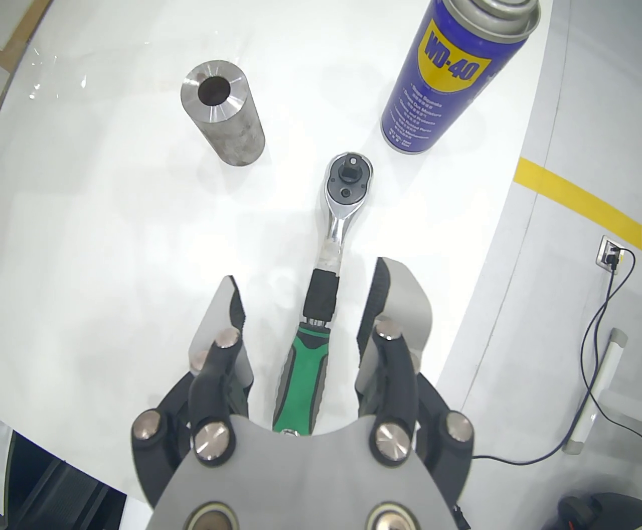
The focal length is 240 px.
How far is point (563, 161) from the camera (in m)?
0.82
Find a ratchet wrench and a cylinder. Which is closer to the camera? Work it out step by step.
Ratchet wrench: pixel (341, 200), depth ~ 15.8 cm
Cylinder: pixel (225, 118), depth ~ 12.8 cm
Comparison: 12.8 < 15.8
Closer: cylinder
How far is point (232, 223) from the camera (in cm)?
17.7
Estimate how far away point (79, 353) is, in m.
0.17
